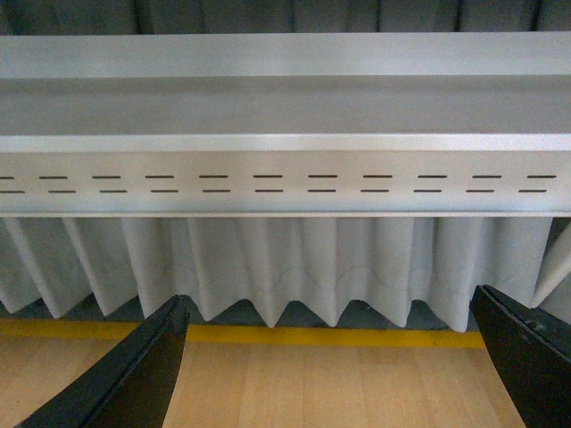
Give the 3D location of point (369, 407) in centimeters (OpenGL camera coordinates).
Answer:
(16.2, -36.7, -68.2)

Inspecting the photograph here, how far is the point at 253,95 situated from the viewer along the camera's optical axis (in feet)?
1.556

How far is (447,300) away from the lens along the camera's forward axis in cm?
67.7

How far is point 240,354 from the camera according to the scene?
770mm

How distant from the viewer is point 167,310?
0.088 m

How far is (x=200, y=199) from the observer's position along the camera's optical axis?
2.253 ft

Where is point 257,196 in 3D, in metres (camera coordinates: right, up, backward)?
(-0.054, 0.041, -0.679)

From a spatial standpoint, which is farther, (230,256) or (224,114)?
(230,256)

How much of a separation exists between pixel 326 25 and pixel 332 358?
635 millimetres

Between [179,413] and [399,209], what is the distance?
0.580 m

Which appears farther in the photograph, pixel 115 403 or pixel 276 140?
pixel 276 140

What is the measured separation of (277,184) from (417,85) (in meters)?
0.285

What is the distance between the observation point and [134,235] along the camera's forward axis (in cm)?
74.5

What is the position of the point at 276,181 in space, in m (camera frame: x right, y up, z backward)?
(-0.018, 0.066, -0.642)

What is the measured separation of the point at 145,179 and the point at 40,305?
18.32 inches

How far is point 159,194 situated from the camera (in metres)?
0.674

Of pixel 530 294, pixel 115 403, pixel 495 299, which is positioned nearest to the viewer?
pixel 115 403

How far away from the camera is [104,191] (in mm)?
665

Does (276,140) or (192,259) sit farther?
(192,259)

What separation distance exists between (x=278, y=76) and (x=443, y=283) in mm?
498

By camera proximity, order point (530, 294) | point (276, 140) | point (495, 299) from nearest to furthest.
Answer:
point (495, 299) < point (276, 140) < point (530, 294)

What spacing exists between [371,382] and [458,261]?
0.303 m

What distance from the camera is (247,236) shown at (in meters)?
0.762
